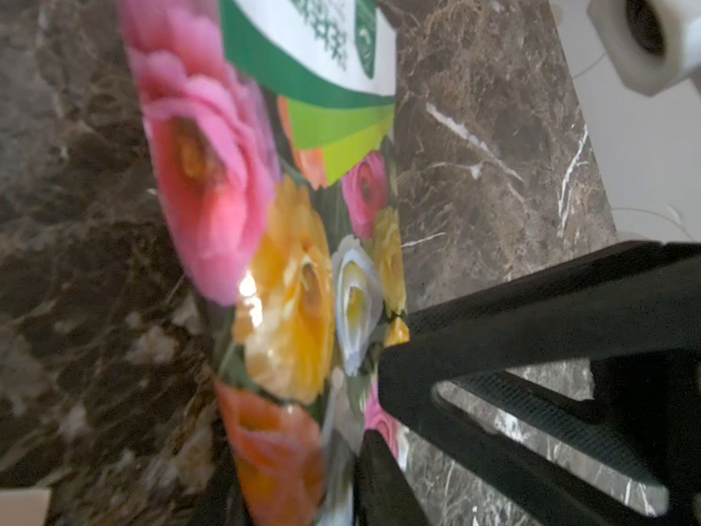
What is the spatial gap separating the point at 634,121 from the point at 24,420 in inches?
16.82

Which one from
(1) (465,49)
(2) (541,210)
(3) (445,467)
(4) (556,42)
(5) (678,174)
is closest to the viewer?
(3) (445,467)

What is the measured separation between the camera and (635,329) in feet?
0.243

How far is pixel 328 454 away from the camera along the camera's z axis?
0.244 feet

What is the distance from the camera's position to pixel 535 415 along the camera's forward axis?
0.435 feet

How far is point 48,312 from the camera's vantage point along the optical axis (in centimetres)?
7.1

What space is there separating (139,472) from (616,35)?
15.6cm

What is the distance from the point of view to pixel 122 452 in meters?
0.080

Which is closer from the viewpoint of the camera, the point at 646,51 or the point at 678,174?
the point at 646,51

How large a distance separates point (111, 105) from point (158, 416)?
0.070 meters

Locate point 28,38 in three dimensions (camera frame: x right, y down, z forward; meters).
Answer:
(-0.069, -0.045, 0.069)

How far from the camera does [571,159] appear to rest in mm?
271

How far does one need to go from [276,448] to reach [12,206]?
68mm

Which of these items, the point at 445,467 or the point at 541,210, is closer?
the point at 445,467

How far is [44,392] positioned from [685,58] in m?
0.152

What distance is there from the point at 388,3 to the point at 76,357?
158 millimetres

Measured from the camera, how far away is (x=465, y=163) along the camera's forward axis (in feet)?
0.593

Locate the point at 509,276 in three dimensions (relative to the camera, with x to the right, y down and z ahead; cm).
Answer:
(7.8, 0.6, 20.1)

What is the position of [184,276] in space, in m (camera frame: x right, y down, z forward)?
(-0.042, 0.003, 0.090)

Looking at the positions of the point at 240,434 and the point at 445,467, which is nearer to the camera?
the point at 240,434

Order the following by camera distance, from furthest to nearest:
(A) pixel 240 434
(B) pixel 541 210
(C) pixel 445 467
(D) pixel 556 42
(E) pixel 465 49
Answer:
(D) pixel 556 42
(B) pixel 541 210
(E) pixel 465 49
(C) pixel 445 467
(A) pixel 240 434

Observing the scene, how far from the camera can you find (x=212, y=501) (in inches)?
2.76

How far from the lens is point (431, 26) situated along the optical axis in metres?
0.170
